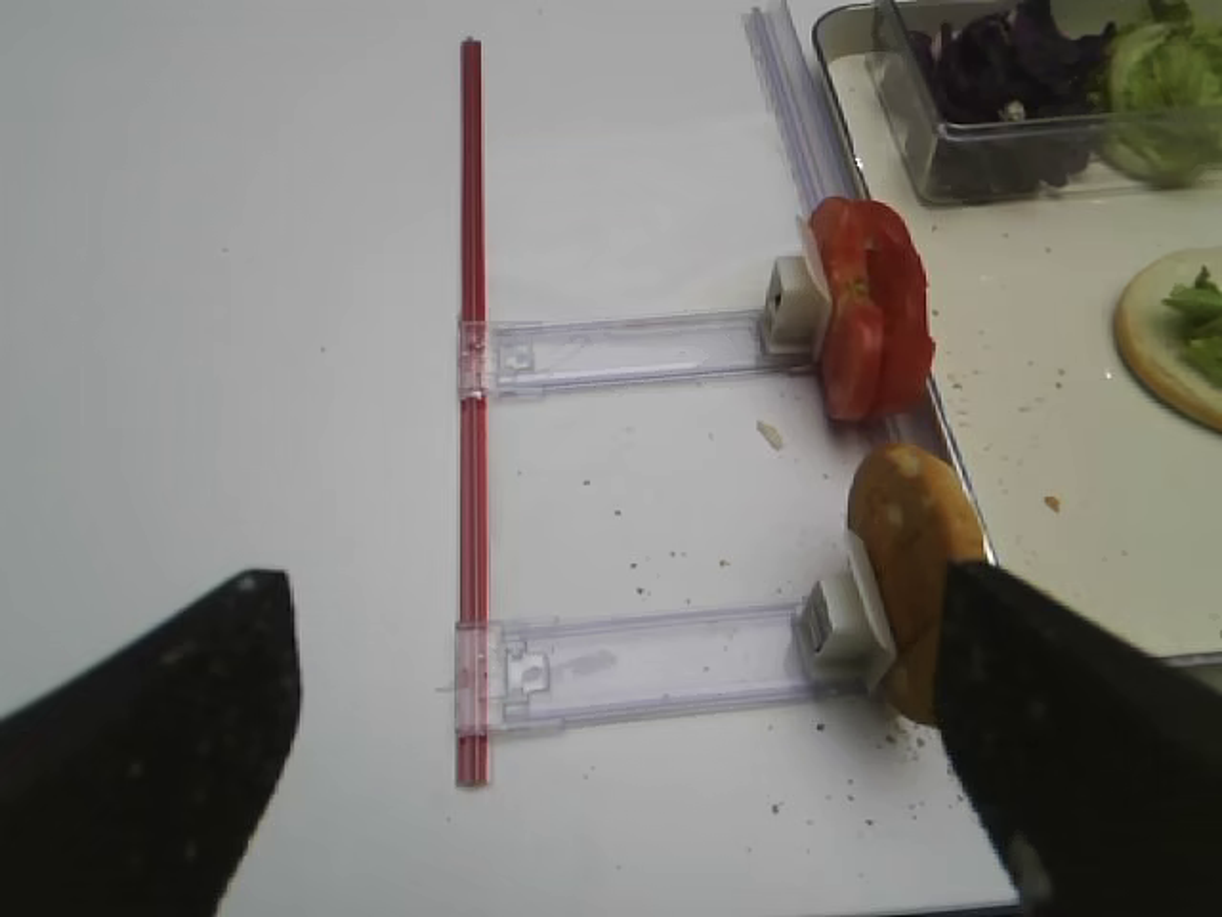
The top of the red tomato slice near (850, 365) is 5.4 centimeters above the table.
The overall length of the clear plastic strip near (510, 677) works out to 12.2 centimeters.
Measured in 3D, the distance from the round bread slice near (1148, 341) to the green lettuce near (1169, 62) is 15.0 centimeters.
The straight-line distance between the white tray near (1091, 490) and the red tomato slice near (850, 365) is 10.8 centimeters.
